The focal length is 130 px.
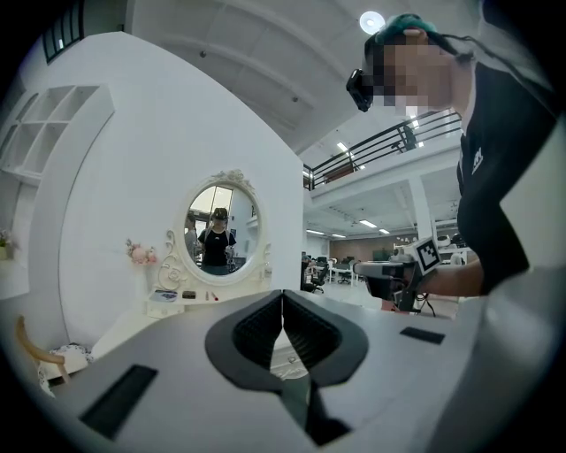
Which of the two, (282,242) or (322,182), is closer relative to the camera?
(282,242)

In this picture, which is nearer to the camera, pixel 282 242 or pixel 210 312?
pixel 210 312

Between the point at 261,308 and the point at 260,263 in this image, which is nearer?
the point at 261,308

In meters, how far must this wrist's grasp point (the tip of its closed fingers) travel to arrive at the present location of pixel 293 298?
0.021

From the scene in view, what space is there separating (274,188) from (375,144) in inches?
134.37

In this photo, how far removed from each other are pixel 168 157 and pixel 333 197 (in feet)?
10.991

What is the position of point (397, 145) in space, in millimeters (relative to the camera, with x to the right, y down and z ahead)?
(2564, -1791, 2159)

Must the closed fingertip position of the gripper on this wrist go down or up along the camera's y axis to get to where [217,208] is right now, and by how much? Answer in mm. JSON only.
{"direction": "up", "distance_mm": 162}

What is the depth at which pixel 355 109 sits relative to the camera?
116.38 inches

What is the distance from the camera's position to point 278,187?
1047 millimetres

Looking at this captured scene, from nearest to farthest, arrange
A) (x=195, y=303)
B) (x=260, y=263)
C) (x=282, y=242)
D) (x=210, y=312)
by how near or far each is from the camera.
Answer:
1. (x=210, y=312)
2. (x=195, y=303)
3. (x=260, y=263)
4. (x=282, y=242)

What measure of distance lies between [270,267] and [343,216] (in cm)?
424.3

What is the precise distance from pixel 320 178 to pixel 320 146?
7.042ft

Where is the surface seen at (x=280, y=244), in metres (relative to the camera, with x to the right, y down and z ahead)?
(-0.011, 0.139, 0.979)

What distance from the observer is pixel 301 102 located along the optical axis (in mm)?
3313

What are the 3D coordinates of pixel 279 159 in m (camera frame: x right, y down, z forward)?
(-0.028, -0.585, 1.110)

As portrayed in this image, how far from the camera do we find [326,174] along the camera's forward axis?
3639mm

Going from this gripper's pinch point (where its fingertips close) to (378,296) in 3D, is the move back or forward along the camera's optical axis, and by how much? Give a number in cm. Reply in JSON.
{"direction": "forward", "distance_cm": 14.7}

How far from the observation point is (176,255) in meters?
0.575

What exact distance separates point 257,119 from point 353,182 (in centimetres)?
258.2

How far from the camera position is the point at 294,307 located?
0.086 meters

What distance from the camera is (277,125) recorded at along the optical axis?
4231mm

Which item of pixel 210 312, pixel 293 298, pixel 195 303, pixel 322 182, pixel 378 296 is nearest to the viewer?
pixel 210 312

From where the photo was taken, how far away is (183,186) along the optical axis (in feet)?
2.082

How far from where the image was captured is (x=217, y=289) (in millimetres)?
670

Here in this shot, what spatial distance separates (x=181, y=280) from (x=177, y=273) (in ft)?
0.158

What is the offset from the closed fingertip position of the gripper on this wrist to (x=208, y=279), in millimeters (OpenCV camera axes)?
(-409, 236, 535)
